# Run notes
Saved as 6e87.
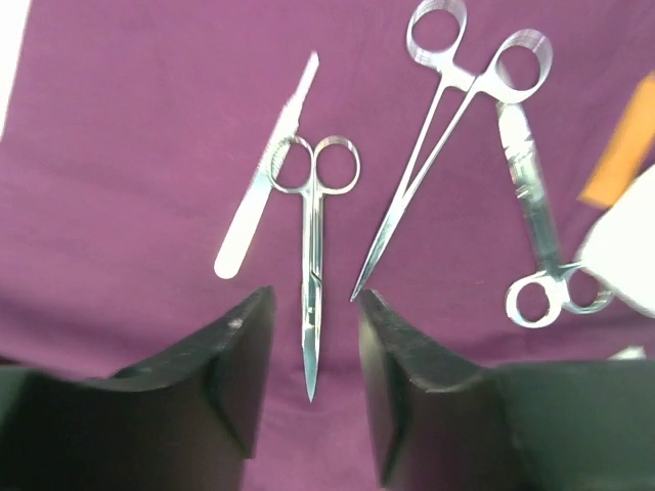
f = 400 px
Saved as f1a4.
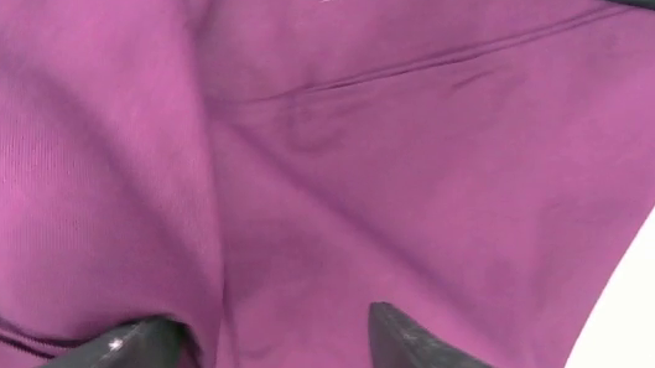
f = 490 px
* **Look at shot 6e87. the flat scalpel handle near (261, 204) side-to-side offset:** 3.0 cm to the left
